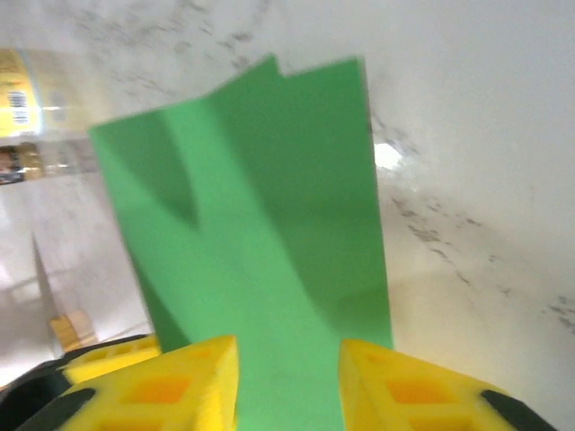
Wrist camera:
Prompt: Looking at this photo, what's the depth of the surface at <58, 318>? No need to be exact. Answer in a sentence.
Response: The distance between the lens and the surface at <58, 318> is 20 inches.

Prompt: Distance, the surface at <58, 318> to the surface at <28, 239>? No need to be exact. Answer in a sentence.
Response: The straight-line distance between the surface at <58, 318> and the surface at <28, 239> is 6 inches.

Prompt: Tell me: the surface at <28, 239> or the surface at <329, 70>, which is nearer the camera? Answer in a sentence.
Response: Of the surface at <28, 239> and the surface at <329, 70>, the lower depth value goes to the surface at <329, 70>.

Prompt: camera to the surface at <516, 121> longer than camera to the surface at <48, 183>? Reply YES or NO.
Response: NO

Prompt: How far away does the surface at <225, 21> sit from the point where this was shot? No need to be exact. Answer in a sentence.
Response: Relative to the camera, the surface at <225, 21> sits at a depth of 4 inches.

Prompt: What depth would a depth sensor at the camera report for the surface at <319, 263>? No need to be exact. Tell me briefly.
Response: The surface at <319, 263> is at a depth of 4 inches.

